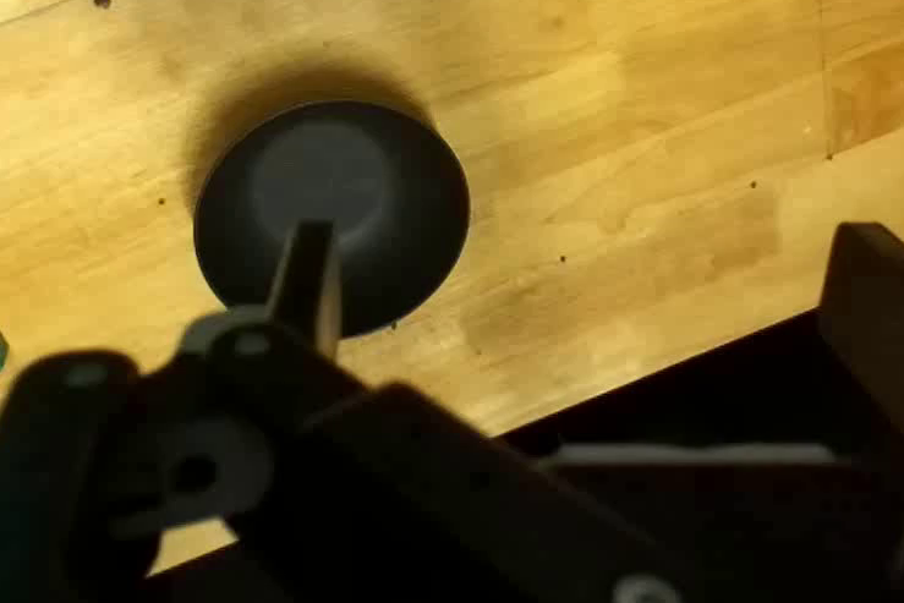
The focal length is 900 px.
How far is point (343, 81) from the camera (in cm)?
57.7
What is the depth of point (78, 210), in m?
0.578
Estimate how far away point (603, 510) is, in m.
0.078
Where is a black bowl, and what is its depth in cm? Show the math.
Pixel: (348, 163)
Edges: (207, 179), (461, 246)
Apparent size = √((461 − 207)² + (246 − 179)²) = 263 px
True size ≈ 17.2 cm
Depth = focal length × true size ÷ apparent size = 900 × 17.2 ÷ 263 = 58.9 cm
